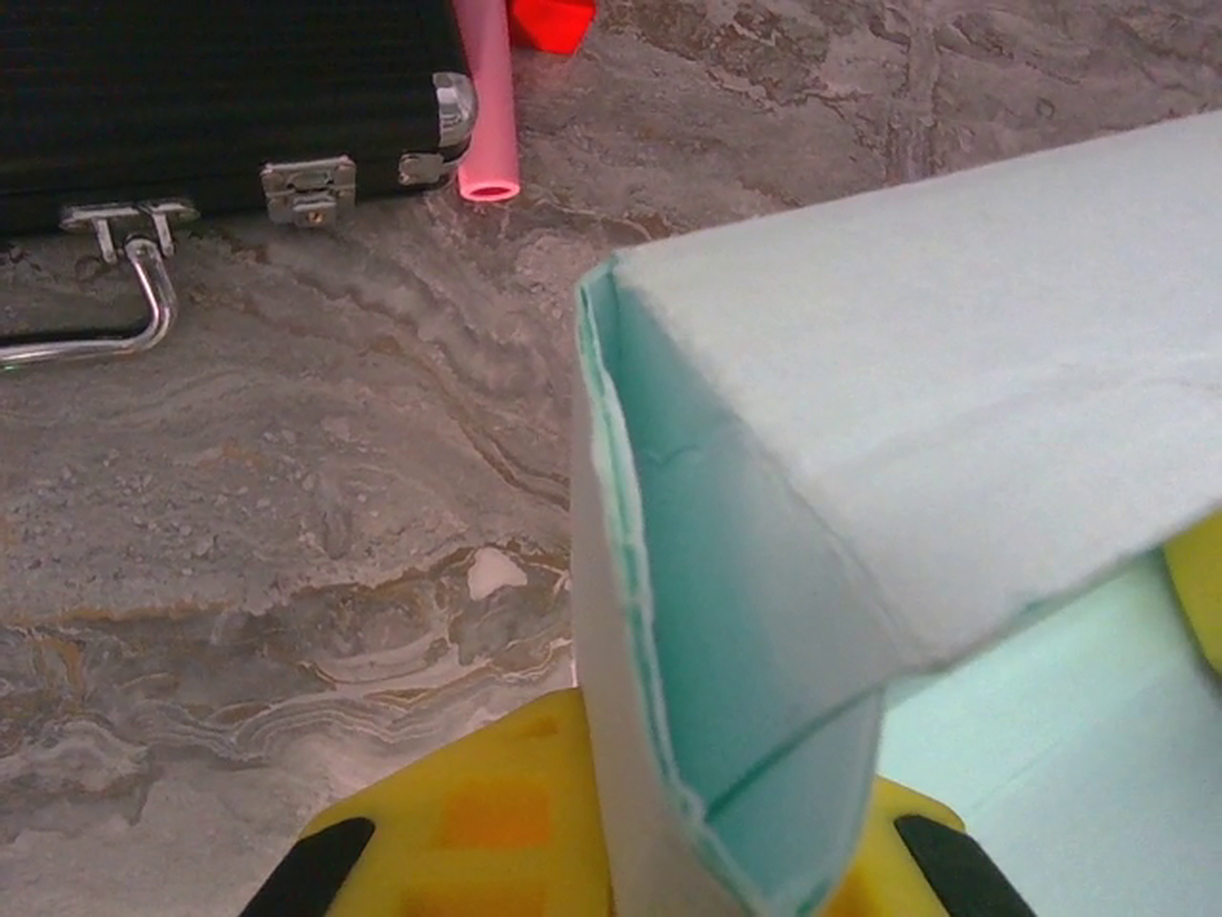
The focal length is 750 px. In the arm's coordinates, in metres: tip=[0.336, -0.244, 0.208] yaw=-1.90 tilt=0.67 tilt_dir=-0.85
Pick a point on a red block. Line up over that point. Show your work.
Red block: at (554, 27)
Going straight down, the gripper lands at: (436, 618)
Gap right in the picture ≈ 0.034 m
Gap up in the picture ≈ 0.221 m
Picture right, in the arm's axes = (cos(yaw), sin(yaw)) = (cos(-1.90), sin(-1.90)) = (-0.323, -0.946)
Picture up, in the arm's axes = (-sin(yaw), cos(yaw)) = (0.946, -0.323)
Move = gap right * picture right + gap up * picture up = 0.034 * (-0.323, -0.946) + 0.221 * (0.946, -0.323) = (0.198, -0.104) m
Goal = tip + move = (0.336, -0.244) + (0.198, -0.104) = (0.534, -0.348) m
Distance to move = sqrt(0.198^2 + (-0.104)^2) = 0.224 m
Lined up before the move (within 0.02 m)? 0.224 >= 0.02, so no
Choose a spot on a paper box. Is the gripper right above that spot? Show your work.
Paper box: at (884, 421)
Going straight down, the gripper lands at: (436, 618)
Gap right in the picture ≈ 0.016 m
Gap up in the picture ≈ 0.037 m
Picture right, in the arm's axes = (cos(yaw), sin(yaw)) = (cos(-1.90), sin(-1.90)) = (-0.323, -0.946)
Picture up, in the arm's axes = (-sin(yaw), cos(yaw)) = (0.946, -0.323)
Move = gap right * picture right + gap up * picture up = 0.016 * (-0.323, -0.946) + 0.037 * (0.946, -0.323) = (0.030, -0.027) m
Goal = tip + move = (0.336, -0.244) + (0.030, -0.027) = (0.366, -0.271) m
Distance to move = sqrt(0.030^2 + (-0.027)^2) = 0.040 m
Lined up (within 0.02 m)? 0.040 >= 0.02, so no
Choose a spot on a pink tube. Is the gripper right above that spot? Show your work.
Pink tube: at (489, 180)
Going straight down, the gripper lands at: (436, 618)
Gap right in the picture ≈ 0.011 m
Gap up in the picture ≈ 0.155 m
Picture right, in the arm's axes = (cos(yaw), sin(yaw)) = (cos(-1.90), sin(-1.90)) = (-0.323, -0.946)
Picture up, in the arm's axes = (-sin(yaw), cos(yaw)) = (0.946, -0.323)
Move = gap right * picture right + gap up * picture up = 0.011 * (-0.323, -0.946) + 0.155 * (0.946, -0.323) = (0.143, -0.060) m
Goal = tip + move = (0.336, -0.244) + (0.143, -0.060) = (0.479, -0.304) m
Distance to move = sqrt(0.143^2 + (-0.060)^2) = 0.155 m
Lined up (within 0.02 m)? 0.155 >= 0.02, so no
